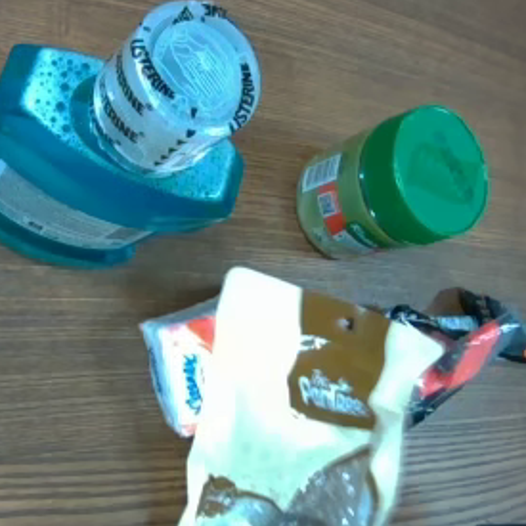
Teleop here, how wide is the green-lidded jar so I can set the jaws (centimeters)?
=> approx. 6.0 cm
